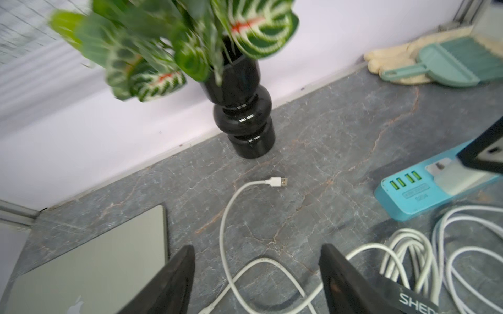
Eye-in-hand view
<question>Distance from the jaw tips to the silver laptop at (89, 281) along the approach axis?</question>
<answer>0.107 m.</answer>
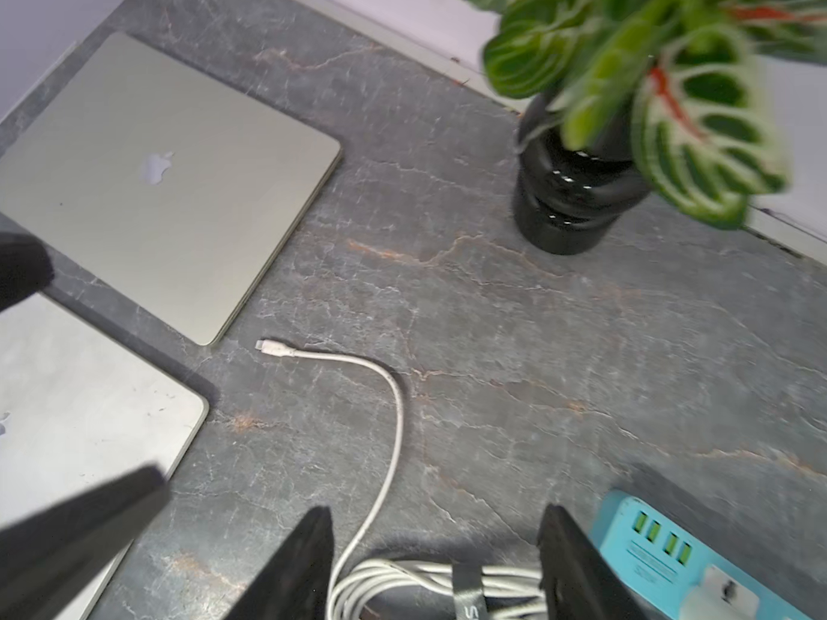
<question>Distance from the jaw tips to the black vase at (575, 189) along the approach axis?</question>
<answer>0.211 m.</answer>
